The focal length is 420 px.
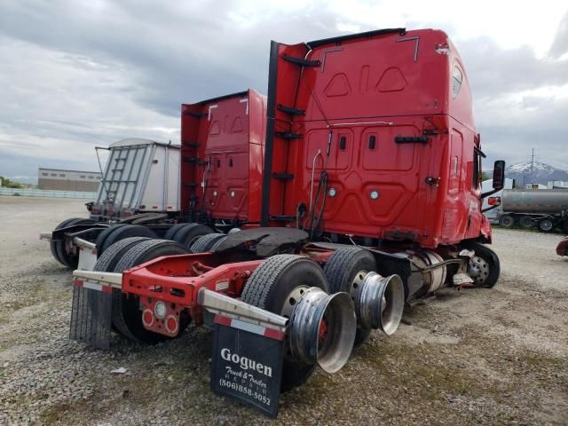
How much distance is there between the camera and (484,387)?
3424 mm

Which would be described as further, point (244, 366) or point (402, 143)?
point (402, 143)

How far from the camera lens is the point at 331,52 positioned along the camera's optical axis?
539 centimetres

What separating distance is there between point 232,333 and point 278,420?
66cm

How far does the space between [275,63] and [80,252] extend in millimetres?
3930

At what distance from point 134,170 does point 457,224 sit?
292 inches

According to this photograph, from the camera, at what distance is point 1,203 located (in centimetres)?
2928

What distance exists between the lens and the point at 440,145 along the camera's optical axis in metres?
4.68

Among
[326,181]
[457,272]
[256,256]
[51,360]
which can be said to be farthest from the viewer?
[457,272]

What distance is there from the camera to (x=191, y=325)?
14.4ft

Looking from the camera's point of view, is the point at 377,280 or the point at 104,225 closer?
the point at 377,280

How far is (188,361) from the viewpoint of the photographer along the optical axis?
11.6ft

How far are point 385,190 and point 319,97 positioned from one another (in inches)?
59.3

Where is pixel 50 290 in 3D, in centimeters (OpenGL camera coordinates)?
(-325, -108, -588)

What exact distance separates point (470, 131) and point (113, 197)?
8.02 metres

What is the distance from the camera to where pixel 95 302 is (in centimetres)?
333

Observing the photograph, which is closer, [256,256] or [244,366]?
[244,366]

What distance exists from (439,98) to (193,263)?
10.5ft

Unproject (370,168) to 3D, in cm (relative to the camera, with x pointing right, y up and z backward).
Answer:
(104, 54, -507)

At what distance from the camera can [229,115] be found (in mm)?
7938

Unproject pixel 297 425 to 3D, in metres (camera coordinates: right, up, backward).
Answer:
(0.09, -1.34, -2.68)

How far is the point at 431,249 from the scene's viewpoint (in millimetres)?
5539

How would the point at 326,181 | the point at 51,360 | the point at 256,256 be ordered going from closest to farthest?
the point at 51,360, the point at 256,256, the point at 326,181
